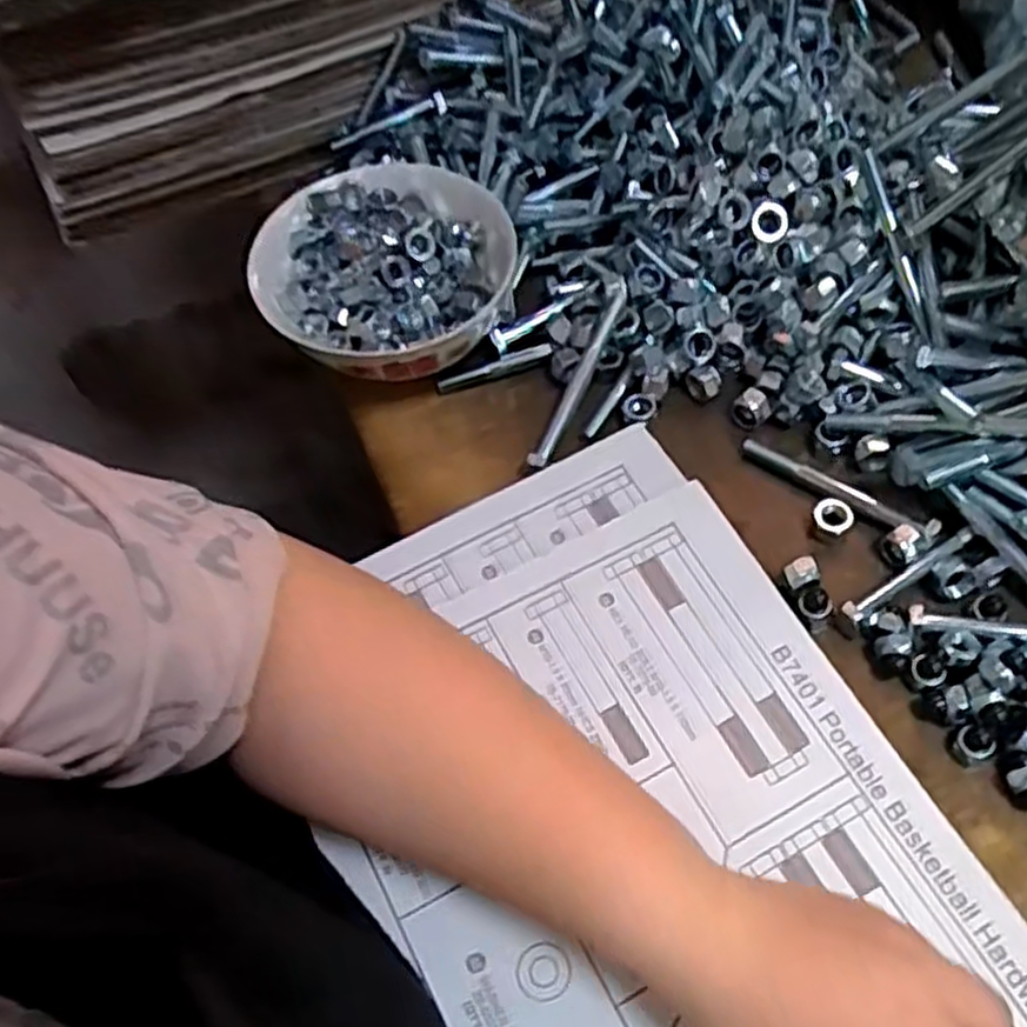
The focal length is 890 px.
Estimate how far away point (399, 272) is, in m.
0.44
